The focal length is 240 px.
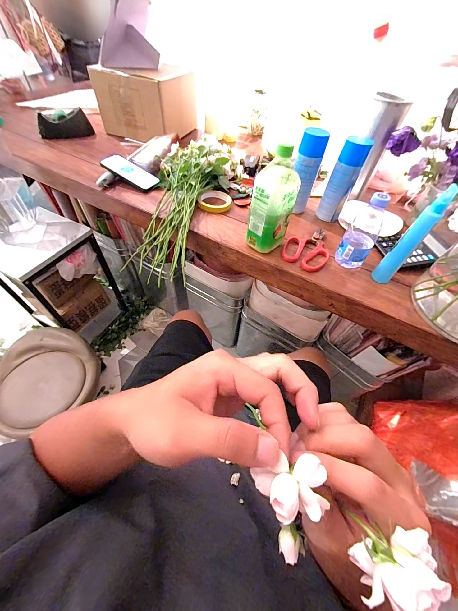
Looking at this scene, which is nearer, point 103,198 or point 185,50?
point 103,198

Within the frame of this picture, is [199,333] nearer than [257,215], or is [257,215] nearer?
[257,215]

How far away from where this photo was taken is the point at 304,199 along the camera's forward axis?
66.6 cm

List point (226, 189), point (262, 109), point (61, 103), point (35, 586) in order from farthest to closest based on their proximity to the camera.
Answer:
1. point (61, 103)
2. point (262, 109)
3. point (226, 189)
4. point (35, 586)

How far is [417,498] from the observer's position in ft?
2.738

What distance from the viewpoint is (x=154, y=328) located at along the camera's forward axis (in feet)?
4.172

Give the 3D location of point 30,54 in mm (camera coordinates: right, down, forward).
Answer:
(-1254, -1589, 1500)

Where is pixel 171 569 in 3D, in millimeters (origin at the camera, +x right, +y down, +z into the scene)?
(-53, 244, 219)

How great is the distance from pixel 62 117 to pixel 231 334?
42.66 inches

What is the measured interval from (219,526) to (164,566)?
0.072 m

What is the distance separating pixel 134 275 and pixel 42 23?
5.761 feet

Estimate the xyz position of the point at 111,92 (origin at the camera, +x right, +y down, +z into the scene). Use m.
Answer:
(-0.416, -0.752, 0.837)

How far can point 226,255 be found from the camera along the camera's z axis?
23.85 inches

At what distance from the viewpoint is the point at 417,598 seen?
0.350ft

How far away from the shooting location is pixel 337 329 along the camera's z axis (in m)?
0.792

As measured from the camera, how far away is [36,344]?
36.51 inches

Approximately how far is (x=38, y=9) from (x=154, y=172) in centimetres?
180.5

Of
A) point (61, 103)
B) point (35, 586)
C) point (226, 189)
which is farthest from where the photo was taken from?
point (61, 103)

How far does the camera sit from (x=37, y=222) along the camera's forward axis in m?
0.868

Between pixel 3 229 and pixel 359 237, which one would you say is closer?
pixel 359 237

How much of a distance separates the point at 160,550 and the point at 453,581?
1241mm

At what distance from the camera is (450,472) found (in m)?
0.765

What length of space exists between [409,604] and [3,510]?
306 mm
